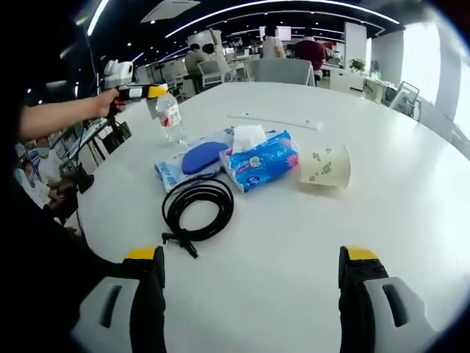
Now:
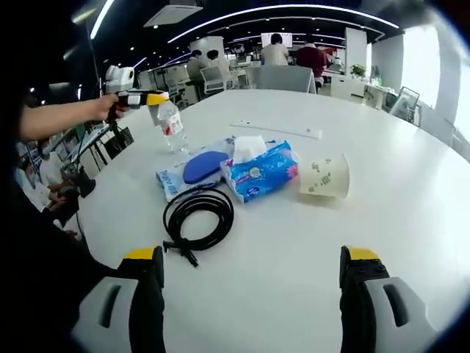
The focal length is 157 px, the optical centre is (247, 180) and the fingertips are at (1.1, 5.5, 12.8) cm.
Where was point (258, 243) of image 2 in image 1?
[259, 233]
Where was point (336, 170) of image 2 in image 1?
[337, 160]
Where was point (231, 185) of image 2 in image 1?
[231, 175]
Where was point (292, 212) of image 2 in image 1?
[293, 201]
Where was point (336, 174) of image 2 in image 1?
[337, 163]
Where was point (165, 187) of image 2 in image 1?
[164, 178]
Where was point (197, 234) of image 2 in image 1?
[197, 224]
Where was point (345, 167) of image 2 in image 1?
[346, 157]
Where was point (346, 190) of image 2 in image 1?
[348, 179]
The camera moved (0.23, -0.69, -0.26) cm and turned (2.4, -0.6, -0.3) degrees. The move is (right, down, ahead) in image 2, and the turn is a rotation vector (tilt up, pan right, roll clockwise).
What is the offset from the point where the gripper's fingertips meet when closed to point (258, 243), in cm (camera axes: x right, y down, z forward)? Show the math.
In image 1: (259, 233)
Lens distortion: small
Corrected for the turn = (259, 233) rotated by (-2.4, 0.6, 0.3) degrees = (261, 241)
Parallax in x = 261 - 258 = 3 px, too small to triangulate
Depth ~ 21.2 cm
Right of the camera ~ 1.6 cm
Down from the camera ~ 9.2 cm
From the fingertips = (right, down, depth) - fingertips = (1.6, 9.2, 21.2) - (1.1, 5.5, 12.8) = (0.5, 3.7, 8.4) cm
Between the fingers? no
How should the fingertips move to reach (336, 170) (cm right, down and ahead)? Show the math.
In image 1: (337, 160)
Lens distortion: too large to triangulate
Depth ~ 21.3 cm
Right of the camera ~ 13.7 cm
Down from the camera ~ -1.4 cm
From the fingertips = (right, down, depth) - fingertips = (13.7, -1.4, 21.3) - (1.1, 5.5, 12.8) = (12.6, -6.9, 8.5) cm
Between the fingers? no
